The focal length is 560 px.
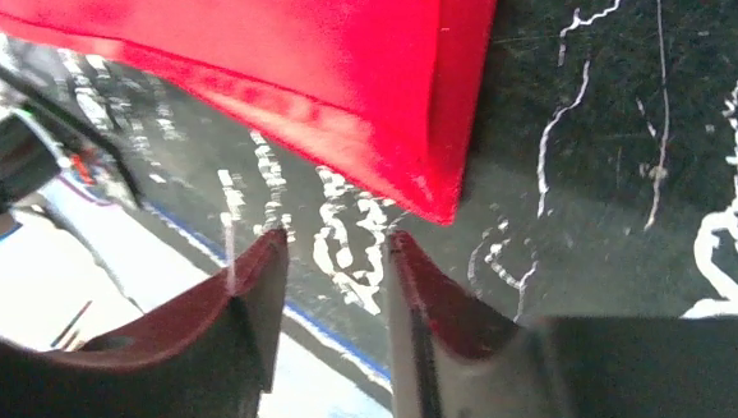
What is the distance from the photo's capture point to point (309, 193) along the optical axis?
24.5 cm

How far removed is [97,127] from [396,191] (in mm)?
293

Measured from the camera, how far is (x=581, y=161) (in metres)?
0.140

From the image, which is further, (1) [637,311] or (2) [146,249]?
(2) [146,249]

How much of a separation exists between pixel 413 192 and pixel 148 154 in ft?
0.768

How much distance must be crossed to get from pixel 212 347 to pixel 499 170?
106 mm

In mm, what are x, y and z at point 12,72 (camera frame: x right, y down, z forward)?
(-286, -109, 430)

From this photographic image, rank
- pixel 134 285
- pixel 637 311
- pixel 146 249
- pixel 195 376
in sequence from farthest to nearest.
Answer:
pixel 134 285 → pixel 146 249 → pixel 637 311 → pixel 195 376

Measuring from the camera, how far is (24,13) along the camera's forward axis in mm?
210

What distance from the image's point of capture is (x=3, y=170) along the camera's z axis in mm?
411

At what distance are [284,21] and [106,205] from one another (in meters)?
0.431

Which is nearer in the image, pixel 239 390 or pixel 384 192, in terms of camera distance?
pixel 239 390

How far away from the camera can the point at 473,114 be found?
0.150 meters

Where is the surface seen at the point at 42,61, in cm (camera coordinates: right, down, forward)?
(-21.9, -9.8, 36.0)

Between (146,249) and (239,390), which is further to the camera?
(146,249)

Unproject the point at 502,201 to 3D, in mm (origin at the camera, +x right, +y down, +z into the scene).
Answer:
(40, -2, 169)

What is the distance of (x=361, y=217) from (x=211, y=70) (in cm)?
8.3

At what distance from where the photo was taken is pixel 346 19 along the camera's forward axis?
5.85 inches

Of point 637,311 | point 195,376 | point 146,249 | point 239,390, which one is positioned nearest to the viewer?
point 195,376

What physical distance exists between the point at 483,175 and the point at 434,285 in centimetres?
7.2

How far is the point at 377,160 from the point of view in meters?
0.172

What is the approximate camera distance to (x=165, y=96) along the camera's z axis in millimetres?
272

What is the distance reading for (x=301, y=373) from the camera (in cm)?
47.9
